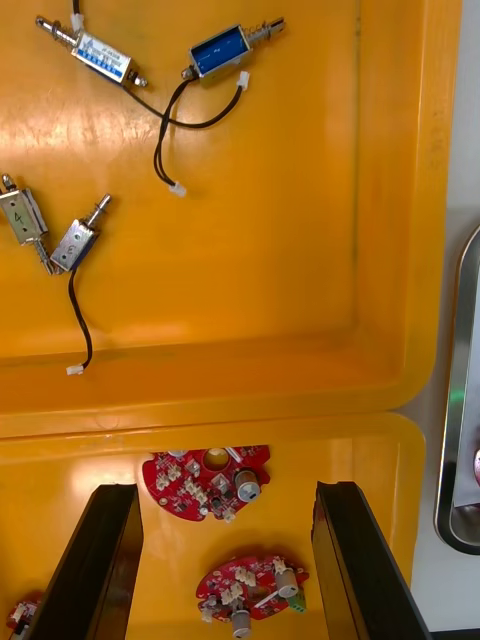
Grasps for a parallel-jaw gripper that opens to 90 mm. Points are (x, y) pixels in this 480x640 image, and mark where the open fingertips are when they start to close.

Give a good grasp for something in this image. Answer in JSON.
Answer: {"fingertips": [[204, 20], [235, 94]]}

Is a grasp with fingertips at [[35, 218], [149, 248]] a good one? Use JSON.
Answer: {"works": false, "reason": "blocked"}

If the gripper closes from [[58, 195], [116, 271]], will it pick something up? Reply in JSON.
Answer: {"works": true}

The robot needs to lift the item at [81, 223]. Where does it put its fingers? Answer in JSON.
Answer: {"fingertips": [[62, 210], [114, 250]]}

